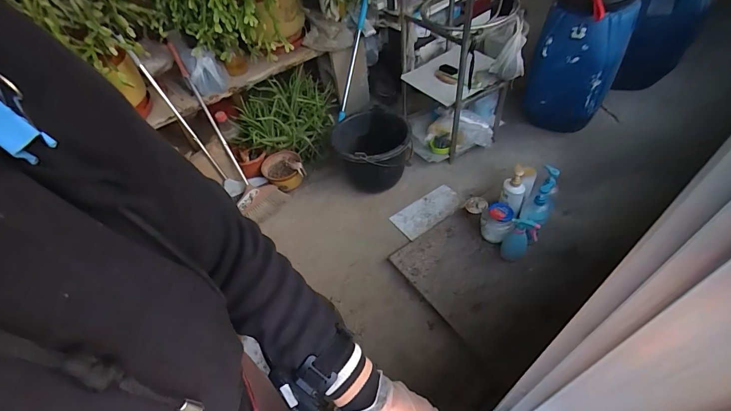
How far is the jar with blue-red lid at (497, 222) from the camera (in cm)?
130.0
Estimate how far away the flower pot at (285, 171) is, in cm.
166.4
